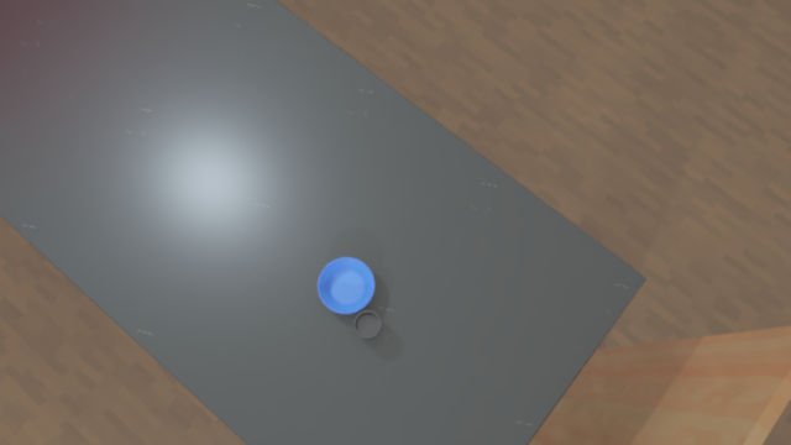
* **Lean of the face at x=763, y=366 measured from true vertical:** 0°
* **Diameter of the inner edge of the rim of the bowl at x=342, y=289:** 98 millimeters
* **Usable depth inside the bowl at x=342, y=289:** 24 millimeters
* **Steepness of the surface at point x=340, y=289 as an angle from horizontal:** 0°
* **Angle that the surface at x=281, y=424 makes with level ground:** 0°
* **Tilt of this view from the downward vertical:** 15°
